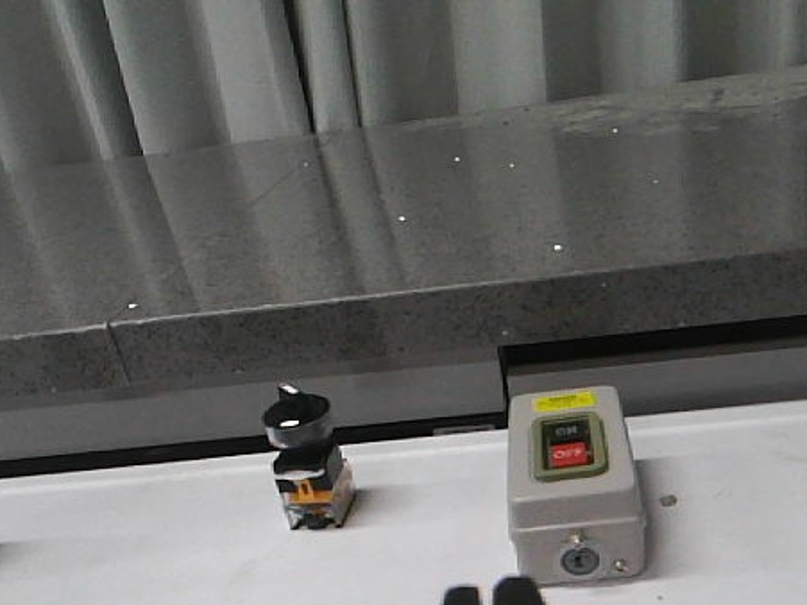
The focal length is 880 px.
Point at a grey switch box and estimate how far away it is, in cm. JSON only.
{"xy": [578, 523], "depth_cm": 37.5}
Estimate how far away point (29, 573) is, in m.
0.468
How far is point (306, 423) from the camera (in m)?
0.437
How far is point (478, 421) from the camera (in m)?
0.542
